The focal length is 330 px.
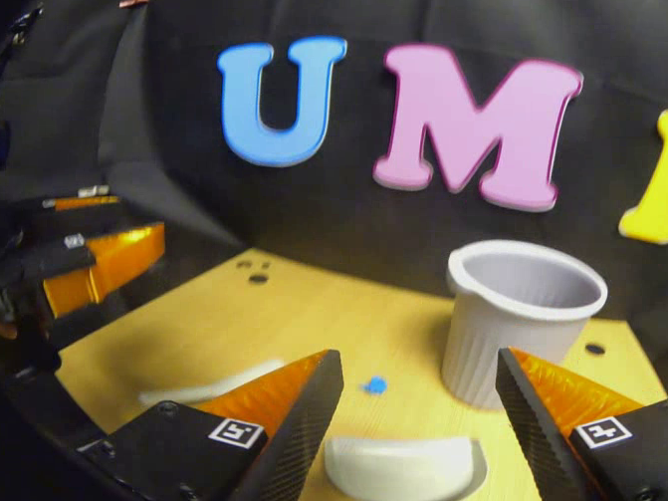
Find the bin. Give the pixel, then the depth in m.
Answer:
(523, 317), 0.289 m

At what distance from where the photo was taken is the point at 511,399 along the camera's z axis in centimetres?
10.6

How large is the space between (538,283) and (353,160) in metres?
0.425

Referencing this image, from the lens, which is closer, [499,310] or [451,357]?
[499,310]

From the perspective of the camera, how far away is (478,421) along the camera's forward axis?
38.7 centimetres

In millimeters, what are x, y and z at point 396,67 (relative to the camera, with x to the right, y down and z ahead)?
(90, -358, 459)

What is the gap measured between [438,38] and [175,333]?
2.611 ft

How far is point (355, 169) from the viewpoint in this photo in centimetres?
60.6

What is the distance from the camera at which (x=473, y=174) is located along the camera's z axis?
1.655 ft

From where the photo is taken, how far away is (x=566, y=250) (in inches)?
19.37

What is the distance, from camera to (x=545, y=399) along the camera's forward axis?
8.4 centimetres

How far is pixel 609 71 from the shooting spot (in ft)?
0.952

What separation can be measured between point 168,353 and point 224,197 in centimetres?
47.0

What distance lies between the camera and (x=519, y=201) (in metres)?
0.489

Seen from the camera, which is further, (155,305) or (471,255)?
(155,305)

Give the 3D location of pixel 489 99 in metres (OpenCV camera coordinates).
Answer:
(0.244, -0.284, 0.421)

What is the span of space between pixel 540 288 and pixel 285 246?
1.939ft

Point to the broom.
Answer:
(211, 389)

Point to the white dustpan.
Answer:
(407, 473)

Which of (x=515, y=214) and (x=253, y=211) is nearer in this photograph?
(x=515, y=214)

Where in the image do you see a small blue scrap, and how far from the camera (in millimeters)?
(375,386), 458 millimeters
